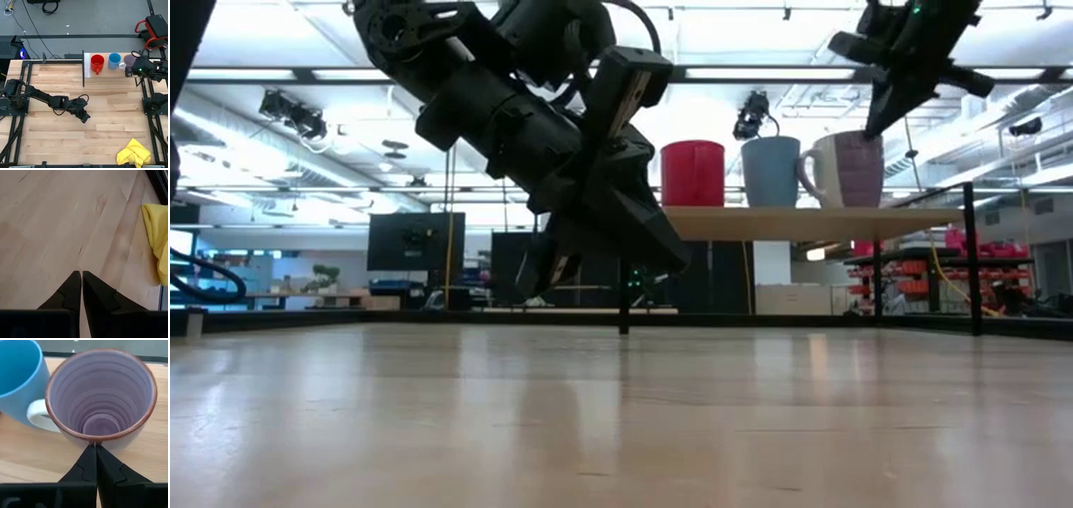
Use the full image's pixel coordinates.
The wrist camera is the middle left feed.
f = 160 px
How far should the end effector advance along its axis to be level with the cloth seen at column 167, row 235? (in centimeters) 22.2
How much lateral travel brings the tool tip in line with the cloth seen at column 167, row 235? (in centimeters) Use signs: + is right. 19.5
